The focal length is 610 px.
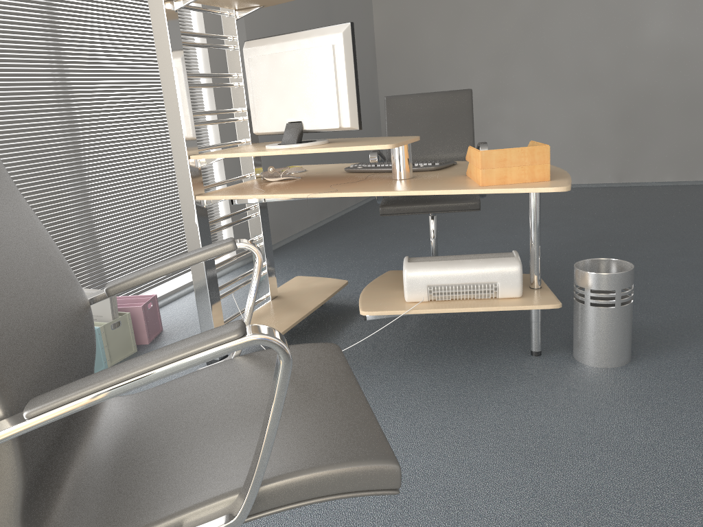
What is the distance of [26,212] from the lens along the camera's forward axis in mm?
1099

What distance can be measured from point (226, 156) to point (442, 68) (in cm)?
461

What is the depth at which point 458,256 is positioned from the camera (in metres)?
2.32

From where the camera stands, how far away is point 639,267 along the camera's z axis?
341 cm

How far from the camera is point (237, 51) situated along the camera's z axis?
2670 mm

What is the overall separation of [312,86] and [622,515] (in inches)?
66.7

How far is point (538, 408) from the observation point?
2.03 metres

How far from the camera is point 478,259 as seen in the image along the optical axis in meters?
2.26

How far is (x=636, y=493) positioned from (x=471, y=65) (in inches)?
211

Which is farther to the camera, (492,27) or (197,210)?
(492,27)

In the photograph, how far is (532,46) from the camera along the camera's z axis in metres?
5.97

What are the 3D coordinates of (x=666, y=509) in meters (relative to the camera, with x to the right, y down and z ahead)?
(0.78, 0.61, 1.51)

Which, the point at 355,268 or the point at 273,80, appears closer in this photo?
the point at 273,80

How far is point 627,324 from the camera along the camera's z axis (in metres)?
2.24

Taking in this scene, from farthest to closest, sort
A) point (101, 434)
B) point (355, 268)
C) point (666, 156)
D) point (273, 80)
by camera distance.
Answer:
point (666, 156) > point (355, 268) > point (273, 80) > point (101, 434)

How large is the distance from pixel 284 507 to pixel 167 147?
3.13 meters

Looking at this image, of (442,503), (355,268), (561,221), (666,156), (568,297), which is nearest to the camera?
(442,503)

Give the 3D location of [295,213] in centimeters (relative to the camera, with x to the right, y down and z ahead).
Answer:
(-46, -41, 497)

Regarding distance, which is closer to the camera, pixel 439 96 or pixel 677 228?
pixel 439 96

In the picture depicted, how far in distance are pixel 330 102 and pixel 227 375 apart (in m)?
1.31

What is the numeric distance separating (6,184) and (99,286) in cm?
222

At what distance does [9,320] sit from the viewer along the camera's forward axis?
2.76 ft

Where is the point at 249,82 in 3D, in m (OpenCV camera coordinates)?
(-0.41, -0.73, 2.44)
